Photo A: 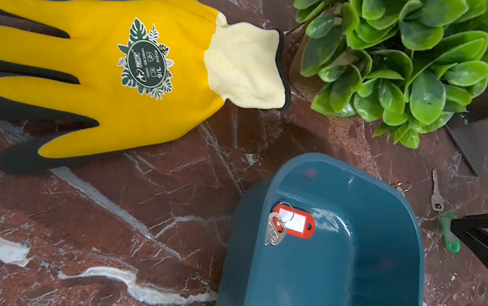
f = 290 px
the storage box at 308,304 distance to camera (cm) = 24.9
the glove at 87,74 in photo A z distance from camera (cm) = 17.4
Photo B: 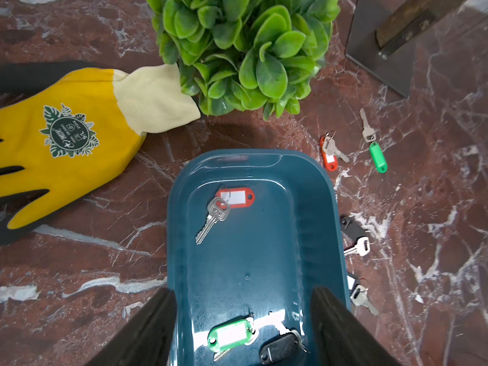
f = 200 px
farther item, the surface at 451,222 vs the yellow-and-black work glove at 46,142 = surface at 451,222
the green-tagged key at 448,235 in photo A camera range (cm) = 38.3
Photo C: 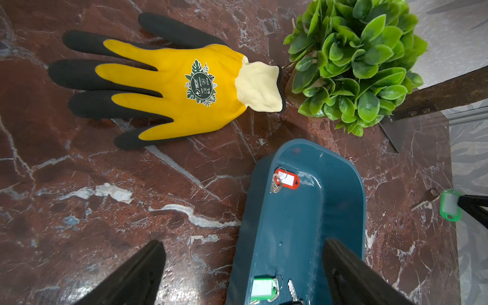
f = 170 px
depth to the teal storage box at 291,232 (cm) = 25.0
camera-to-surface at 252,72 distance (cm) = 23.1
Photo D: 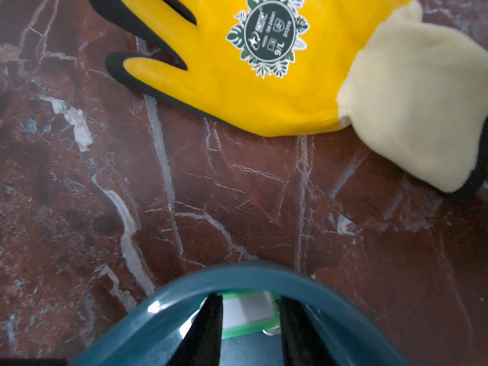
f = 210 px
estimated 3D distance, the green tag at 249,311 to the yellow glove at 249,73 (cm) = 12.3
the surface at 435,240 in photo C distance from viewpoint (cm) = 46.1
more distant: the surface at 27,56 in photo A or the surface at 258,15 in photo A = surface at 258,15 in photo A
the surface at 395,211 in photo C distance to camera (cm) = 39.0
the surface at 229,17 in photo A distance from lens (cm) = 26.9
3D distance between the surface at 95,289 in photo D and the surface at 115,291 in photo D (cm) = 1.3
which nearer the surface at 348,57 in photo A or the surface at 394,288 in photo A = surface at 348,57 in photo A
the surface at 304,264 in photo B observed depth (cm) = 25.4
